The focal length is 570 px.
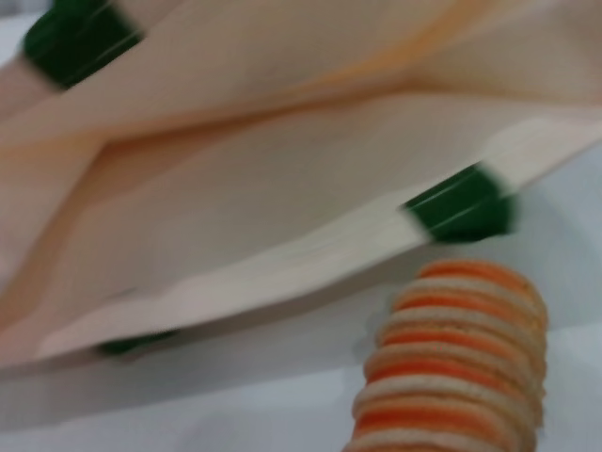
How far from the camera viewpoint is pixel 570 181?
12.05 inches

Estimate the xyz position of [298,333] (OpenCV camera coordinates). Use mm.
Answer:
(-4, 52, 279)

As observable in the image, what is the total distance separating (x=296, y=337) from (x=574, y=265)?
0.450ft

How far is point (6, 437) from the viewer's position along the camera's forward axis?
0.259 metres

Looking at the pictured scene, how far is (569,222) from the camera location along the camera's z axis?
29.1 centimetres

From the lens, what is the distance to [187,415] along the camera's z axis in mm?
259

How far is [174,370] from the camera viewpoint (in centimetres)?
26.9

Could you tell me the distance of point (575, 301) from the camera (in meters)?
0.260

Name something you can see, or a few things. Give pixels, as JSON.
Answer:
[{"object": "bread", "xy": [451, 368]}]

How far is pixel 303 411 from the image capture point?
25.3 centimetres

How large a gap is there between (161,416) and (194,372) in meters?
0.024

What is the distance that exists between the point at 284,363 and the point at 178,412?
0.053 m

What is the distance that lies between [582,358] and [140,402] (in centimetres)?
19.3

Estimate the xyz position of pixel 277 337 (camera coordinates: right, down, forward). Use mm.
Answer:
(-15, 54, 279)

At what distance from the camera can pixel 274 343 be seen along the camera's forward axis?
0.278 metres
